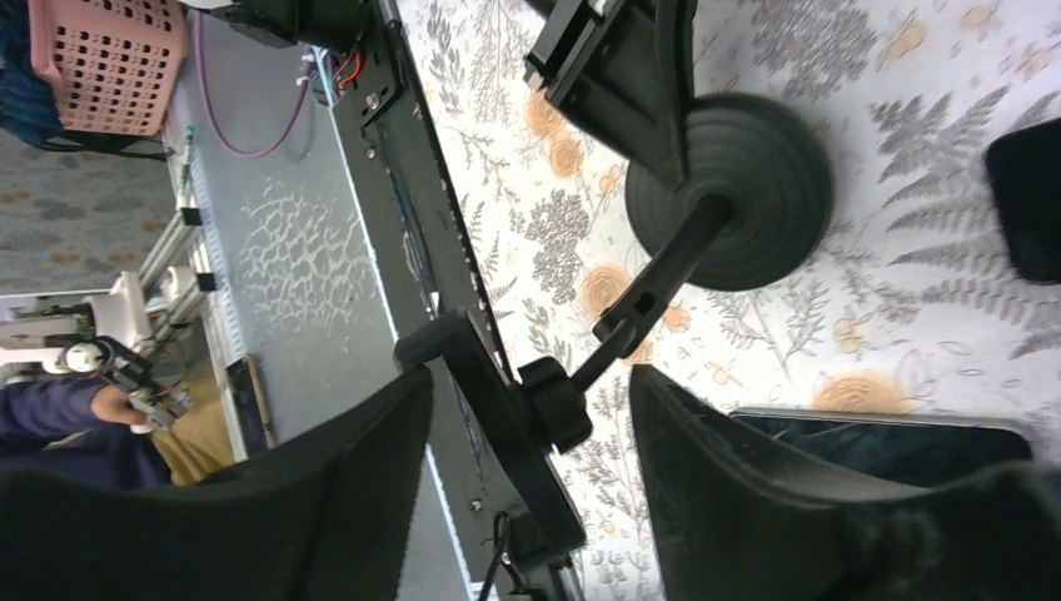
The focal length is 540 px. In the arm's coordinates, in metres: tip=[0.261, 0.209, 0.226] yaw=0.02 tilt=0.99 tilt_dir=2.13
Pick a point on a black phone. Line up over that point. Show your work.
Black phone: at (1022, 159)
Where the gripper would land: (766, 312)
Gap right in the picture ≈ 0.112 m
Gap up in the picture ≈ 0.075 m
Picture right, in the arm's axes = (cos(yaw), sin(yaw)) = (cos(0.02), sin(0.02)) = (1.000, 0.020)
Picture up, in the arm's axes = (-sin(yaw), cos(yaw)) = (-0.020, 1.000)
Move = gap right × picture right + gap up × picture up = 0.112 × (1.000, 0.020) + 0.075 × (-0.020, 1.000) = (0.111, 0.077) m
Target = tip + move = (0.261, 0.209) + (0.111, 0.077) = (0.372, 0.286) m
Length of the move = √(0.111² + 0.077²) = 0.135 m
Lined up before the move (within 0.02 m)? 0.135 ≥ 0.02, so no
